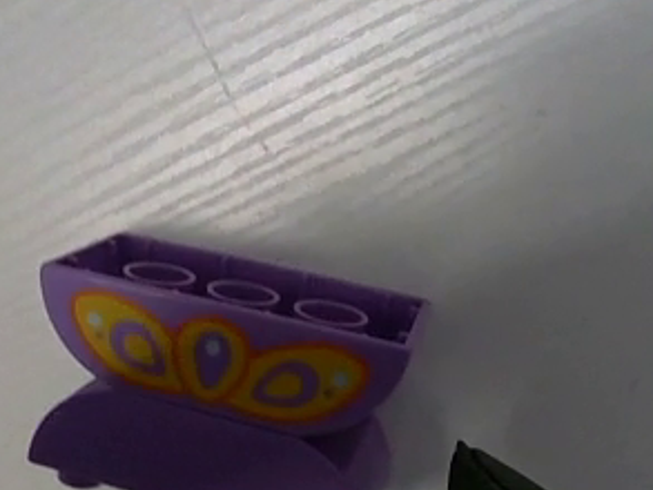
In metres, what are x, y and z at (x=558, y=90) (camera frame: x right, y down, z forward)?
(0.039, -0.025, 0.156)

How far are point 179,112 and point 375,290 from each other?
5.1cm

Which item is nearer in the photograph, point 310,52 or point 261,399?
point 261,399

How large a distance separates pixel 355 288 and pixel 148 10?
0.212ft

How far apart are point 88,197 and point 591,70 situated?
96 millimetres

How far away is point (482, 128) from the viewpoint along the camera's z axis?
159 mm

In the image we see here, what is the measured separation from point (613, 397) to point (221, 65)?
0.309 feet

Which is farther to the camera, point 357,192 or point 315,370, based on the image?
point 357,192

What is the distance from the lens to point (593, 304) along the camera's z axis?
0.160m

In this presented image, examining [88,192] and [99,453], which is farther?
[88,192]

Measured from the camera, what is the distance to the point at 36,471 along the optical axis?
18.9 centimetres

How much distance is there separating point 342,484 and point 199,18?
8.8cm

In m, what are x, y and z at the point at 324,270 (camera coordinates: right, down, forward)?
(-0.001, 0.005, 0.169)

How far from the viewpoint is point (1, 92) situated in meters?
0.176

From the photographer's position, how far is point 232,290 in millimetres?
159

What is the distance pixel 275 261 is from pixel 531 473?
6.4 cm

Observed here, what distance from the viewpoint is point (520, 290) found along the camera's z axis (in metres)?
0.162

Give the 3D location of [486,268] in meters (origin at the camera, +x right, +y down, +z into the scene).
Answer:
(0.029, 0.005, 0.162)

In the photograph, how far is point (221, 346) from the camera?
14.1 cm

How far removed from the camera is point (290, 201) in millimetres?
168

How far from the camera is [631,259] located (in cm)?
15.7
